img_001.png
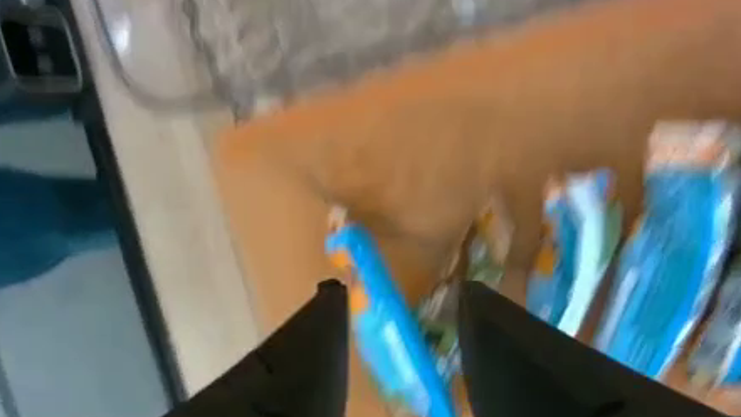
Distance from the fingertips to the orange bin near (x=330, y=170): 183 millimeters.
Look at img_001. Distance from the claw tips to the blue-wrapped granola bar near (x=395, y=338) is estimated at 141 millimeters.
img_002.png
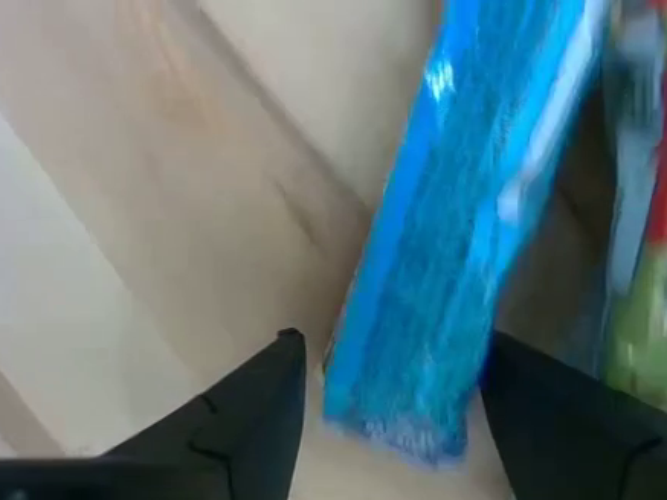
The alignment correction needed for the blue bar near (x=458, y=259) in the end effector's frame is 7 millimeters to the right and 27 millimeters up.
